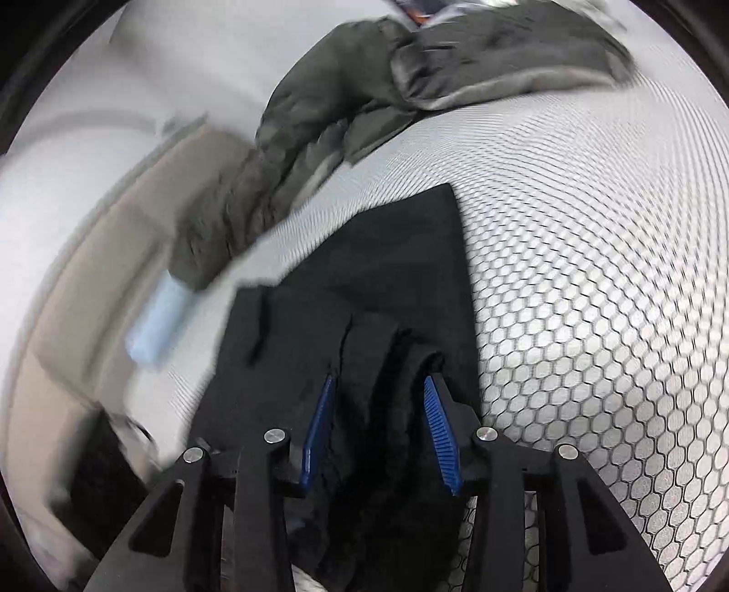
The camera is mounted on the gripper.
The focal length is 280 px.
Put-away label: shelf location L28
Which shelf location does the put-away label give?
The label gives shelf location L28.

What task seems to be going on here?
The gripper seems to be handling or folding a piece of black fabric.

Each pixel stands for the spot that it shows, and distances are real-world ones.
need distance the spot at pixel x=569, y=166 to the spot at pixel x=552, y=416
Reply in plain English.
Just about 204 mm.

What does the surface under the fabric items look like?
It is a pale, textured surface with a honeycomb-like pattern, possibly a mattress.

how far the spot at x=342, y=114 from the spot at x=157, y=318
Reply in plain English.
They're about 873 mm apart.

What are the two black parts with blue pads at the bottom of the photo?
The gripper's fingers

